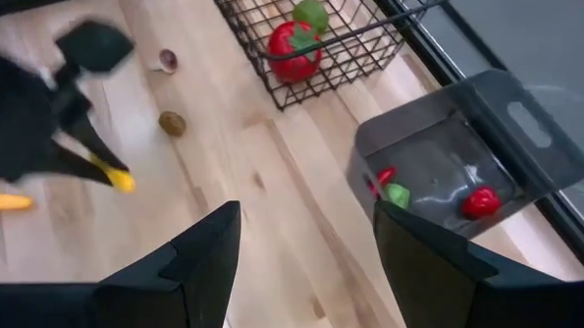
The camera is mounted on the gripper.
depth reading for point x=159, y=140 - 37.0 centimetres
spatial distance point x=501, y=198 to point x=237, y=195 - 29.9 centimetres
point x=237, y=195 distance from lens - 35.0 centimetres
